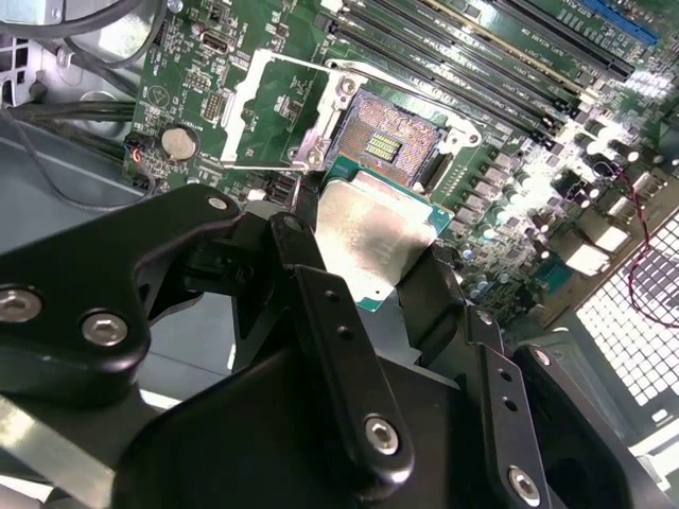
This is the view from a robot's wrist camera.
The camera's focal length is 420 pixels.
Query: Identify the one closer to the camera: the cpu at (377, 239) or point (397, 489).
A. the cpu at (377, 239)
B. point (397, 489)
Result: B
